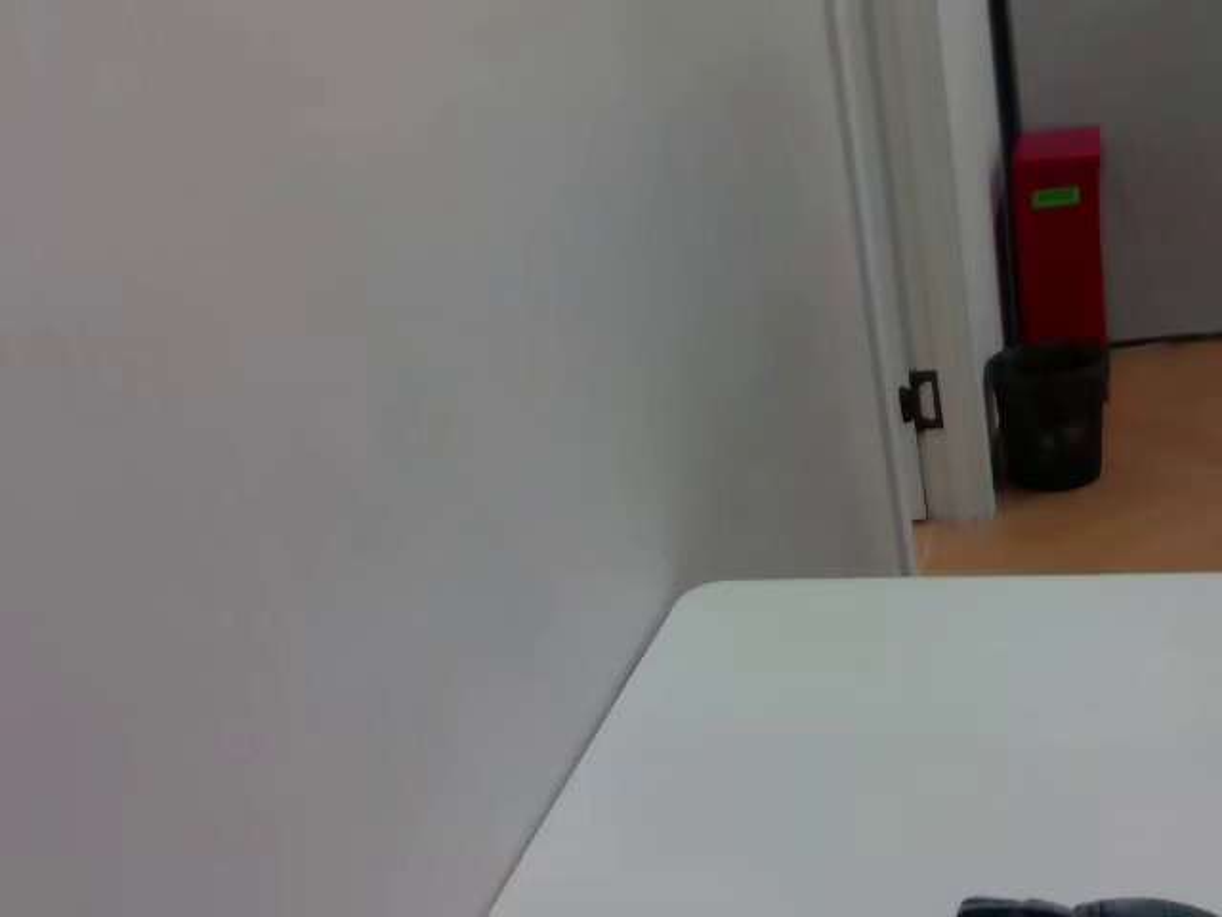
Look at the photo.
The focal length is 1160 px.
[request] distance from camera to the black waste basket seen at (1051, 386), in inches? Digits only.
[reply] 92.6
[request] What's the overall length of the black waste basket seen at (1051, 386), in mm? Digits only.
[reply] 304
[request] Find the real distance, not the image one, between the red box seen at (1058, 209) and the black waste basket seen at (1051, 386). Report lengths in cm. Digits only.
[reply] 52.6
